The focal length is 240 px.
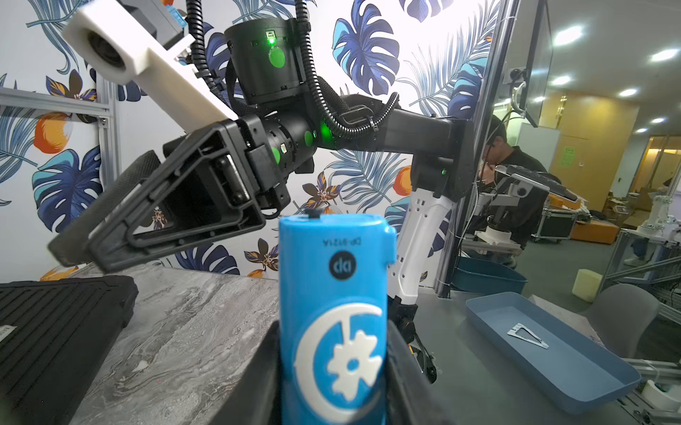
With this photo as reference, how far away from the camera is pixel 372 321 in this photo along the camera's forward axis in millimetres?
66

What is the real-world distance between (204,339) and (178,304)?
0.135m

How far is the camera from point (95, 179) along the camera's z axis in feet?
2.151

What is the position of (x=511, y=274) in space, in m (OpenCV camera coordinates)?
(0.612, 0.241, 0.827)

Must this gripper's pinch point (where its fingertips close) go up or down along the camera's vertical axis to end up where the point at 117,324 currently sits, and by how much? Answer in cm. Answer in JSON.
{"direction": "down", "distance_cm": 14.3}

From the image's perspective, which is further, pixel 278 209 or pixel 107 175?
pixel 107 175

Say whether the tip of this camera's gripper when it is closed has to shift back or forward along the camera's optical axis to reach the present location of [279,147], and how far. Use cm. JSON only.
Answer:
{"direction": "forward", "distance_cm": 11.1}

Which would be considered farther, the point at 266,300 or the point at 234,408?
the point at 266,300

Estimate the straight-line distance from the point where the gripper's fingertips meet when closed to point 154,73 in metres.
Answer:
0.168

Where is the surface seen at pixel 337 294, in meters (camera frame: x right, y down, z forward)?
(0.001, 0.024, 0.064)

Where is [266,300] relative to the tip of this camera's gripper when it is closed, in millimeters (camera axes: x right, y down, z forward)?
(-179, 191, 520)

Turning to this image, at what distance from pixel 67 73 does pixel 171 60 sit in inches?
27.82

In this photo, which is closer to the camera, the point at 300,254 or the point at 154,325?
the point at 300,254

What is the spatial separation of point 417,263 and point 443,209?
0.325ft

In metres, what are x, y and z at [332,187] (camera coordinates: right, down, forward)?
(-0.009, -0.038, 0.728)

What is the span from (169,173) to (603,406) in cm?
79.4

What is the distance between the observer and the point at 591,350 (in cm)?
53.6

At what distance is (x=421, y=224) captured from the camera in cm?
41.2

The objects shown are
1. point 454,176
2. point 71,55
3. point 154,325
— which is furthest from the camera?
point 71,55

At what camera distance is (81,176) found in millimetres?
615

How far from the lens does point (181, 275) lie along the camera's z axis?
657 millimetres

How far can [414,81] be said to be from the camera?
647mm

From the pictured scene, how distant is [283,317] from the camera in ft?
0.224

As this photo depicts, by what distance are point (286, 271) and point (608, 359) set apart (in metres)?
0.805

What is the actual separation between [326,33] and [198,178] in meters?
0.620

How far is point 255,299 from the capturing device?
24.11 inches

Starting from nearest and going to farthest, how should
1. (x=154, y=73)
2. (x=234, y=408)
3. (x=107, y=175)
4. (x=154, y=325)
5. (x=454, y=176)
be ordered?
(x=234, y=408) < (x=154, y=73) < (x=454, y=176) < (x=154, y=325) < (x=107, y=175)
